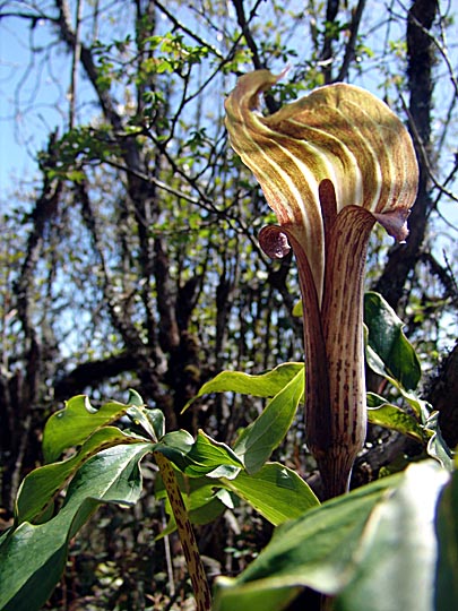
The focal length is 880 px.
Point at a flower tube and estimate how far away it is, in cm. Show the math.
Pixel: (327, 233)
Opposite edges: (320, 87), (344, 491)
Apparent size = sqrt((344 - 320)^2 + (491 - 87)^2) = 405 px
Physical size: about 14.5 cm
Depth = focal length * physical size / apparent size = 880 * 14.5 / 405 = 31.5 cm
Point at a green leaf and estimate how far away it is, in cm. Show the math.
Pixel: (61, 473)
Opposite edges: (15, 510), (119, 430)
Apparent size = sqrt((119 - 15)^2 + (510 - 430)^2) = 131 px
Physical size: about 4.8 cm
Depth = focal length * physical size / apparent size = 880 * 4.8 / 131 = 32.2 cm
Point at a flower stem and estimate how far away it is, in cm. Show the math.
Pixel: (186, 535)
Opposite edges: (158, 452), (208, 610)
Apparent size = sqrt((208 - 158)^2 + (610 - 452)^2) = 166 px
Physical size: about 6.2 cm
Depth = focal length * physical size / apparent size = 880 * 6.2 / 166 = 32.9 cm
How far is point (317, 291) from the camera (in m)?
0.32
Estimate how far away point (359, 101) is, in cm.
31.0
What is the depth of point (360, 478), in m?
0.49
